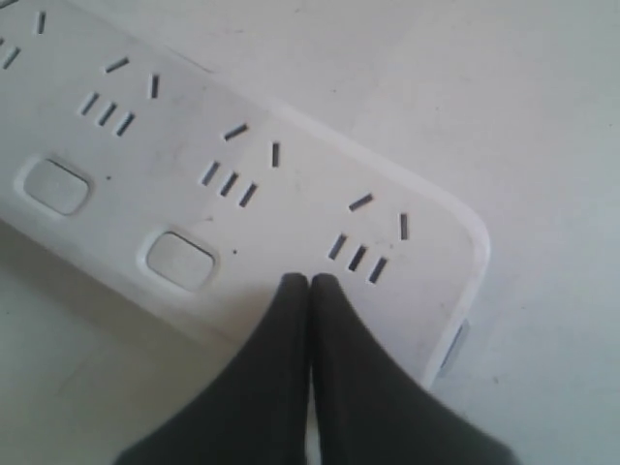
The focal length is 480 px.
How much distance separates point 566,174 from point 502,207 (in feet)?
0.09

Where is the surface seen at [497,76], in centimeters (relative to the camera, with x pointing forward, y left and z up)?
(18.0, -7.1, 5.2)

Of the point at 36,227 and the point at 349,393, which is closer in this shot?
the point at 349,393

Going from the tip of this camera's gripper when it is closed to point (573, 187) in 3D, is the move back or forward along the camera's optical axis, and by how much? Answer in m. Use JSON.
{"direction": "forward", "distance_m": 0.047}

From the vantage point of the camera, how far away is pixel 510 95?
0.585ft

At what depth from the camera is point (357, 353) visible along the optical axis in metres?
0.08

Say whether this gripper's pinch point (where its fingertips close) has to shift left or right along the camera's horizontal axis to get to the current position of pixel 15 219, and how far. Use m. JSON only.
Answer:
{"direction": "left", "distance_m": 0.073}

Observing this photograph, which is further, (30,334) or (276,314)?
(30,334)

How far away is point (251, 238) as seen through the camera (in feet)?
0.40

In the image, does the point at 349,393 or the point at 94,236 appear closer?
the point at 349,393

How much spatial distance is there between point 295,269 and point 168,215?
36mm

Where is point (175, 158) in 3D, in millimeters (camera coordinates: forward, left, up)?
(126, 35, 15)

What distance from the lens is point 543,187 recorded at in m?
0.17

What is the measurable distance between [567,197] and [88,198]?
15.2cm

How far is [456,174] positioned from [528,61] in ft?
0.19

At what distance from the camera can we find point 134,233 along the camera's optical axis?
121 millimetres

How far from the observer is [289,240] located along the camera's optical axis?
122mm

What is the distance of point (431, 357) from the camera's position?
11.6 centimetres

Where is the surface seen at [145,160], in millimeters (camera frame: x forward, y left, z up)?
(126, 43, 14)

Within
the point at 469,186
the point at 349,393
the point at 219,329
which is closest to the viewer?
the point at 349,393

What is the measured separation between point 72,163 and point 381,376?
96 mm

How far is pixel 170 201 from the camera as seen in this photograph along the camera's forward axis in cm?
12.3

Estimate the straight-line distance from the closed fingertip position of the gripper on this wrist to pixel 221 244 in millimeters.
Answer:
32

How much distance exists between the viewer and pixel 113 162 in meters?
0.13

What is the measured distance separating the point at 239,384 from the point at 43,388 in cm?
10.1

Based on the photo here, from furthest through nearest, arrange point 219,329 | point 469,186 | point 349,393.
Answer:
point 469,186
point 219,329
point 349,393

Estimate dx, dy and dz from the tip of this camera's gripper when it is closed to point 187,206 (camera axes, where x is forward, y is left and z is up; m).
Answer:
(0.003, 0.031, 0.034)
